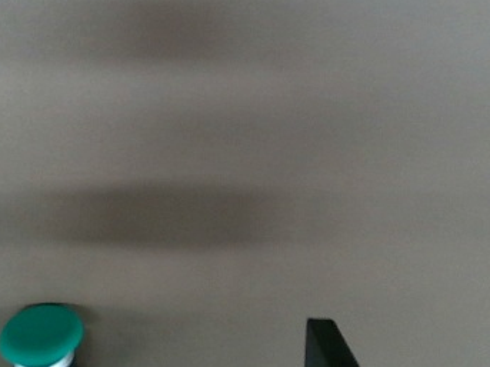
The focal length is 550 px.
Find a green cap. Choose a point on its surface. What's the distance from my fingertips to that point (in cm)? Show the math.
Where the fingertips would meet: at (148, 331), depth ≈ 16.4 cm
Green cap: at (43, 334), depth ≈ 25.7 cm
Forward = object depth − fingertip depth = 25.7 − 16.4 = 9.3 cm
Right of the fingertips ≈ -5.5 cm
Down from the fingertips ≈ 3.6 cm
Distance = √(forward² + right² + down²) = √(9.3² + (-5.5)² + 3.6²) = 11.4 cm
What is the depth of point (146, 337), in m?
0.283
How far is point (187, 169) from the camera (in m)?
0.257
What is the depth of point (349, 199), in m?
0.263
